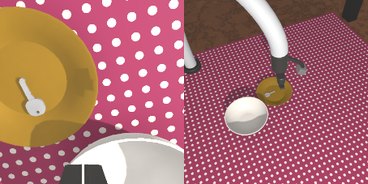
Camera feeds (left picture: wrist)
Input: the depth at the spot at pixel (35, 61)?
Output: ~209mm
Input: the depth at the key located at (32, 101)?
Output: ~226mm
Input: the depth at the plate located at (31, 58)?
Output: ~207mm
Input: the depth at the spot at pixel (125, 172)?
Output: ~279mm
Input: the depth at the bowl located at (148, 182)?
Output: ~286mm
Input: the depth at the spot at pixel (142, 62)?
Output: ~217mm
